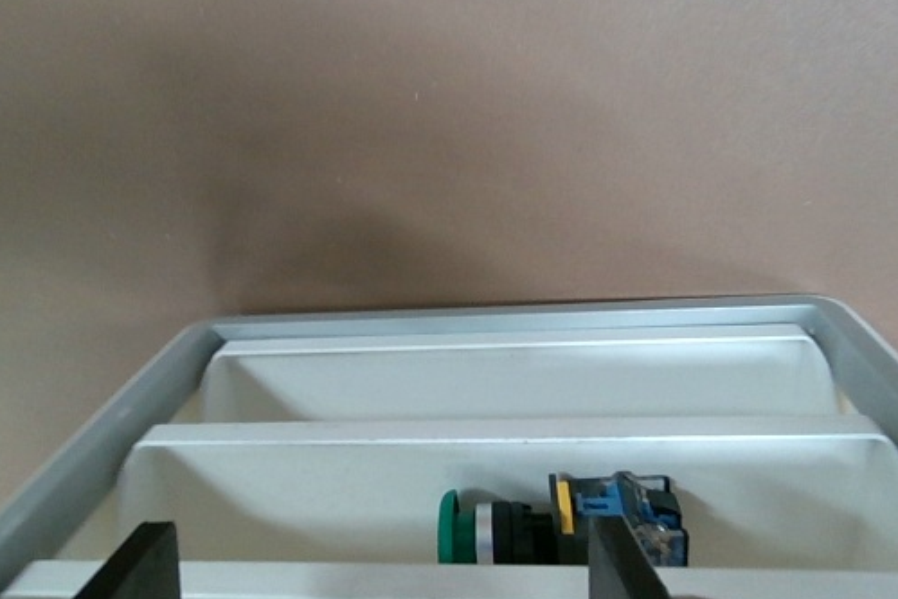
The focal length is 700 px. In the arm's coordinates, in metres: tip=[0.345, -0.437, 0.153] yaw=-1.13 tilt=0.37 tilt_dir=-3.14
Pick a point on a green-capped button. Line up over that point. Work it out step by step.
Green-capped button: at (555, 522)
Spot straight below the gripper: (466, 263)
Gap right in the picture: about 0.041 m
Gap up in the picture: about -0.038 m
Picture right, in the arm's axes = (cos(yaw), sin(yaw)) = (cos(-1.13), sin(-1.13)) = (0.427, -0.904)
Picture up, in the arm's axes = (-sin(yaw), cos(yaw)) = (0.904, 0.427)
Move = gap right * picture right + gap up * picture up = 0.041 * (0.427, -0.904) + (-0.038) * (0.904, 0.427) = (-0.017, -0.053) m
Target = tip + move = (0.345, -0.437) + (-0.017, -0.053) = (0.328, -0.490) m
Length of the move = sqrt((-0.017)^2 + (-0.053)^2) = 0.056 m
Lined up before the move (within 0.02 m)? 0.056 >= 0.02, so no
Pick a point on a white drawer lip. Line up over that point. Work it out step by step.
White drawer lip: at (393, 594)
Spot straight below the gripper: (466, 263)
Gap right in the picture: about -0.001 m
Gap up in the picture: about -0.023 m
Picture right, in the arm's axes = (cos(yaw), sin(yaw)) = (cos(-1.13), sin(-1.13)) = (0.427, -0.904)
Picture up, in the arm's axes = (-sin(yaw), cos(yaw)) = (0.904, 0.427)
Move = gap right * picture right + gap up * picture up = -0.001 * (0.427, -0.904) + (-0.023) * (0.904, 0.427) = (-0.021, -0.009) m
Target = tip + move = (0.345, -0.437) + (-0.021, -0.009) = (0.324, -0.446) m
Length of the move = sqrt((-0.021)^2 + (-0.009)^2) = 0.023 m
Lined up before the move (within 0.02 m)? 0.023 >= 0.02, so no
